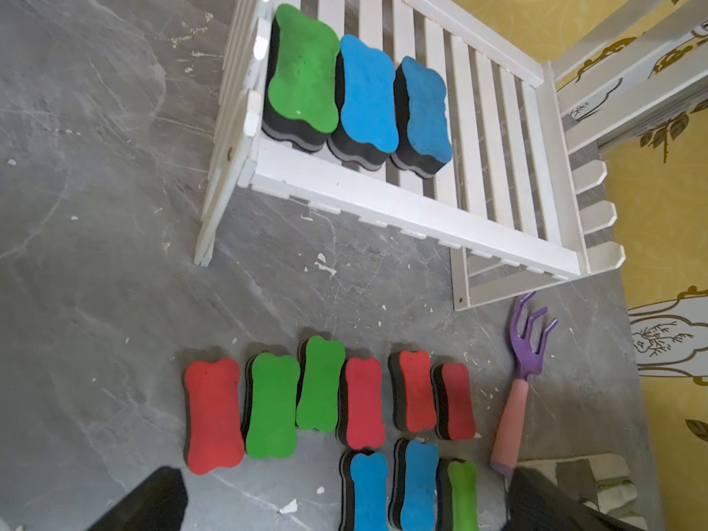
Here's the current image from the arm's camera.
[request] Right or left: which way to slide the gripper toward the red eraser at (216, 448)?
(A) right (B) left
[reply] (B) left
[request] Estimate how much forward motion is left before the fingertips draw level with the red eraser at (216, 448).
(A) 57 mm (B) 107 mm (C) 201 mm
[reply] (B) 107 mm
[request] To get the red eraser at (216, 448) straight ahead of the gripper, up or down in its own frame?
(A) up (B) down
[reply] (B) down
